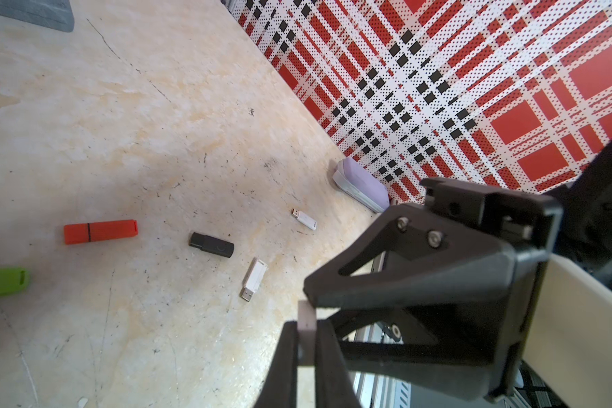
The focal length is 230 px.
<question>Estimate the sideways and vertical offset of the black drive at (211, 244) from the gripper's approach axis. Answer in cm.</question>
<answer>11.9 cm to the left and 8.8 cm down</answer>
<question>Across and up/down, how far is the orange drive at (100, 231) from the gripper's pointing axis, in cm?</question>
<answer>20.3 cm to the left and 3.9 cm down</answer>
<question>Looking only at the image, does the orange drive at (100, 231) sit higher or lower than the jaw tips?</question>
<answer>higher</answer>
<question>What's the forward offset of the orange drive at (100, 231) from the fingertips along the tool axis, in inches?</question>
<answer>5.1 in</answer>
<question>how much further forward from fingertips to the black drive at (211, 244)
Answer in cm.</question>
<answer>17.6 cm</answer>
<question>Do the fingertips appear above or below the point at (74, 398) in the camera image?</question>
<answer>above</answer>
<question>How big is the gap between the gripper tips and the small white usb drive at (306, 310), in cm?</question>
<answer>0.8 cm</answer>
